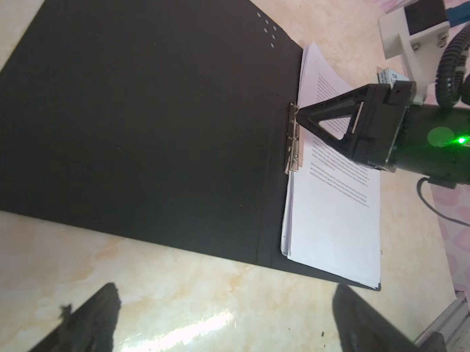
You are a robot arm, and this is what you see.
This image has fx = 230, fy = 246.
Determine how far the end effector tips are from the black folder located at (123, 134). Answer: 5.6 inches.
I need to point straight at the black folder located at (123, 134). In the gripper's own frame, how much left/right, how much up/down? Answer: Left 3.1 inches / up 1.1 inches.
